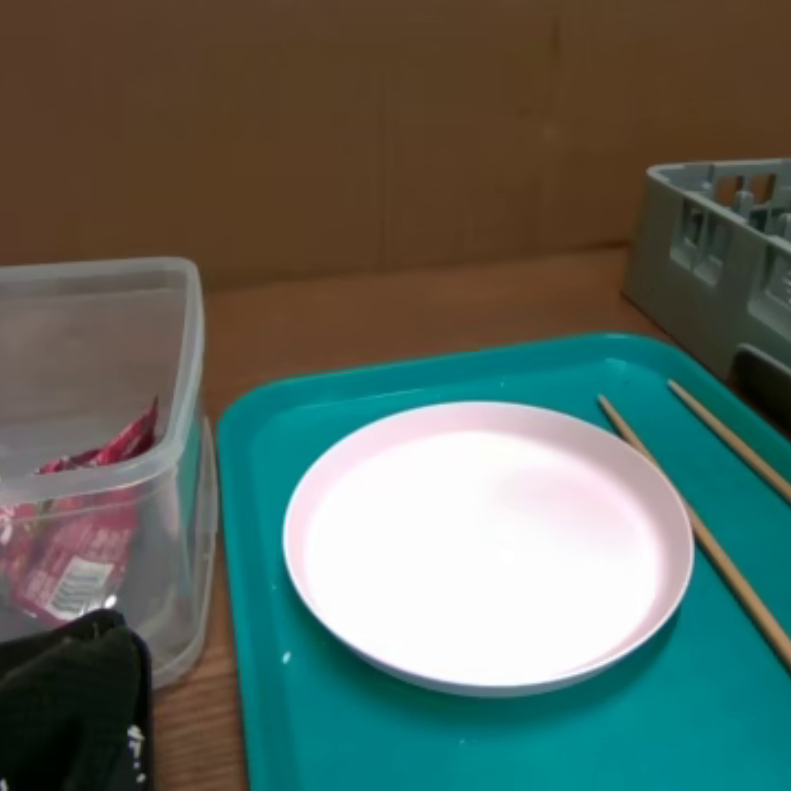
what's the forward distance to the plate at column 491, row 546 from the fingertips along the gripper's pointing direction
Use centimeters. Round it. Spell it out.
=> twenty centimetres
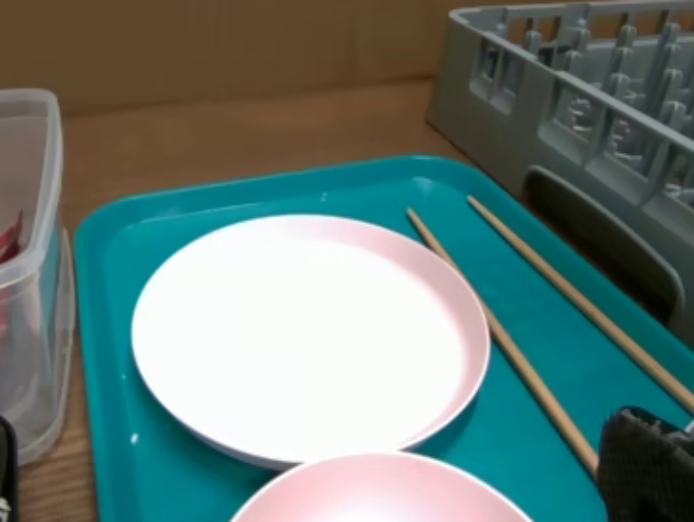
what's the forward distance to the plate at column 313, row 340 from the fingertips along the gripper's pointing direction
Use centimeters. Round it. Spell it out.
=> twenty centimetres
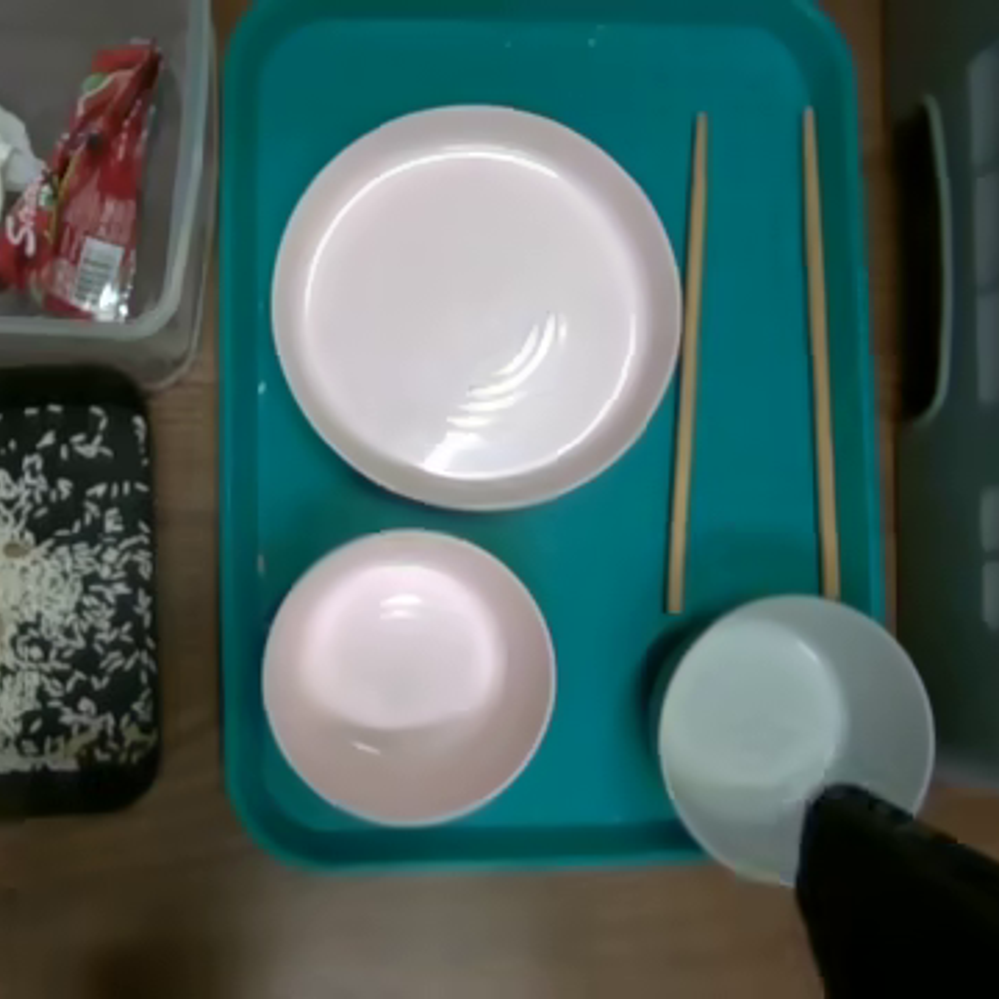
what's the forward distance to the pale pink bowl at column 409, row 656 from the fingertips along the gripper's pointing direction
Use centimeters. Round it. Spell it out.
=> twenty-six centimetres
